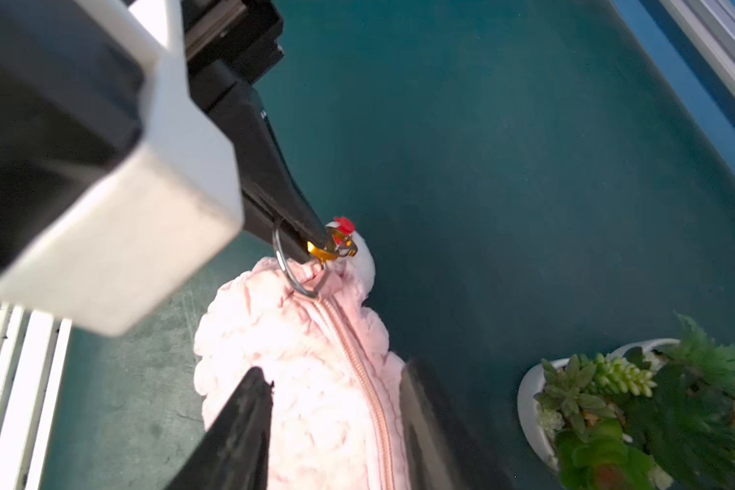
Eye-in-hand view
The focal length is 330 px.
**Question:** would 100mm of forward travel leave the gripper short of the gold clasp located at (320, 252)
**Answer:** nope

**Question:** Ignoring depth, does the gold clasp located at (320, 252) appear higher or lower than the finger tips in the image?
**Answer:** higher

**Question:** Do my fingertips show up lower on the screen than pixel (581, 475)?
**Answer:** nope

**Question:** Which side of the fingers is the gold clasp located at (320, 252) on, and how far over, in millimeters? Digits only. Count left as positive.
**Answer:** 8

